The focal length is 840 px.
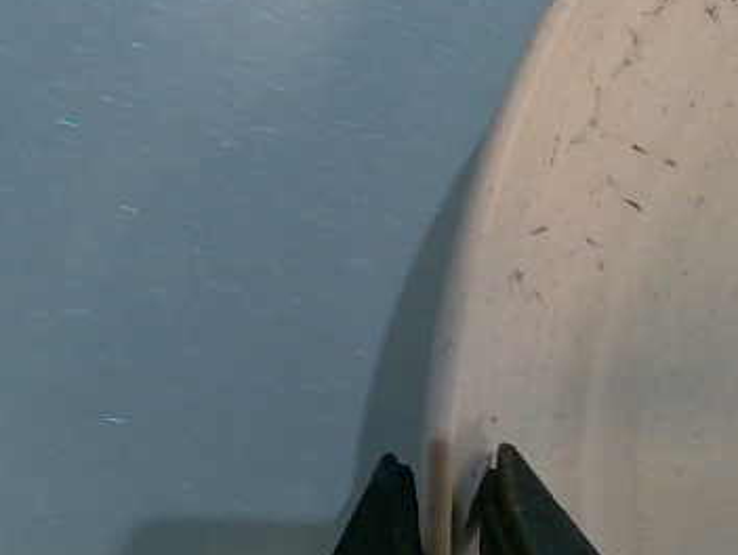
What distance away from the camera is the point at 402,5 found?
0.11 meters

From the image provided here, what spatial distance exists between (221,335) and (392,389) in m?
0.02

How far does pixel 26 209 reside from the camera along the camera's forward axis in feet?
0.36

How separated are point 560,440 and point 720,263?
0.03 metres

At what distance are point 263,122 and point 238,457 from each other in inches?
1.77

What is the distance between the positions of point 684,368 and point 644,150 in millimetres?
29

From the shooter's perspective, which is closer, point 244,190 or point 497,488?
point 497,488

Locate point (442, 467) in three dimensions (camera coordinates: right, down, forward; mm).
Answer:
(8, 21, 93)

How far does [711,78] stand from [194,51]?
6.8cm

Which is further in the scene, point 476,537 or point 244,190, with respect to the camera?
point 244,190

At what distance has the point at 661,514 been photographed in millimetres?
109

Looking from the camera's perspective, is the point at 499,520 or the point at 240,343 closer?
the point at 499,520

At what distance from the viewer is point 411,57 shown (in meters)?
0.11

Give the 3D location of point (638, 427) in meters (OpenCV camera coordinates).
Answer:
(0.035, 0.020, 0.109)

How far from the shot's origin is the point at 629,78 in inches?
4.22

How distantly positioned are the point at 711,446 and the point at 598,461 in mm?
16

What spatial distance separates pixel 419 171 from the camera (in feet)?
0.37

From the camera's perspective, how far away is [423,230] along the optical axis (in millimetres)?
112

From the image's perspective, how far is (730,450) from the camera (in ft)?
0.36

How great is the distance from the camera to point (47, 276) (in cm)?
10.9

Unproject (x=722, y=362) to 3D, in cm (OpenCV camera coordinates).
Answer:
(4.7, 1.1, 11.1)
